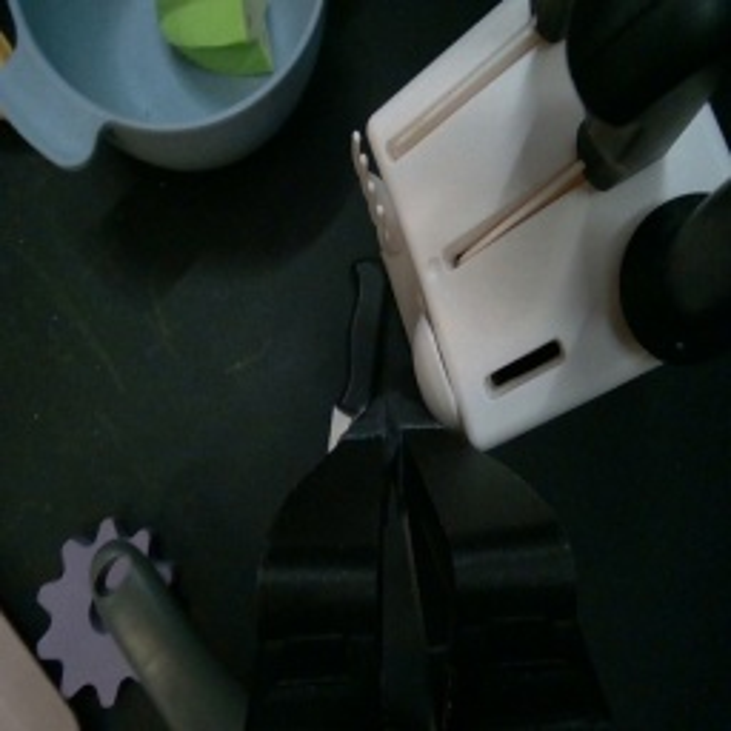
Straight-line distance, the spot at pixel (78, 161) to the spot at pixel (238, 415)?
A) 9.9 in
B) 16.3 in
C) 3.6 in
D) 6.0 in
C)
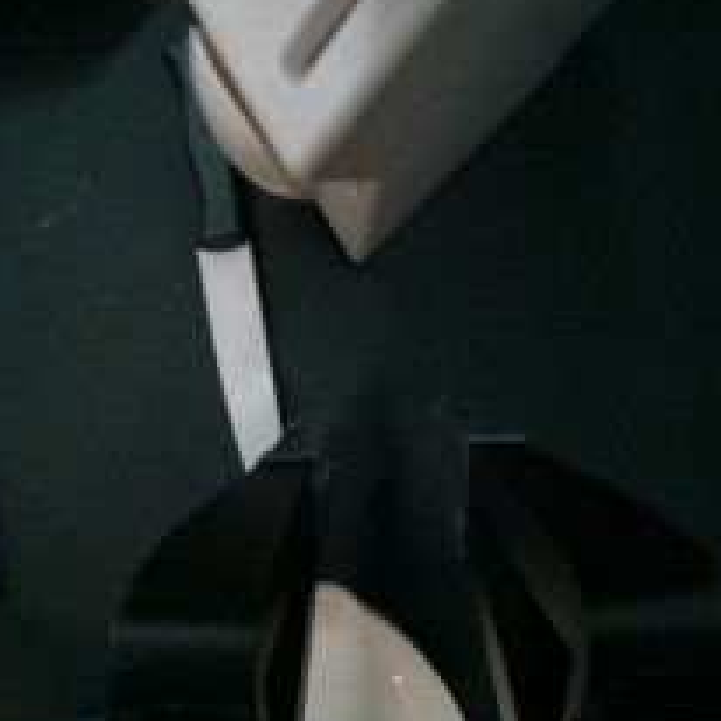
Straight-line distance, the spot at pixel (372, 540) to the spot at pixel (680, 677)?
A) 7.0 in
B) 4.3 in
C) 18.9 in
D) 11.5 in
B)
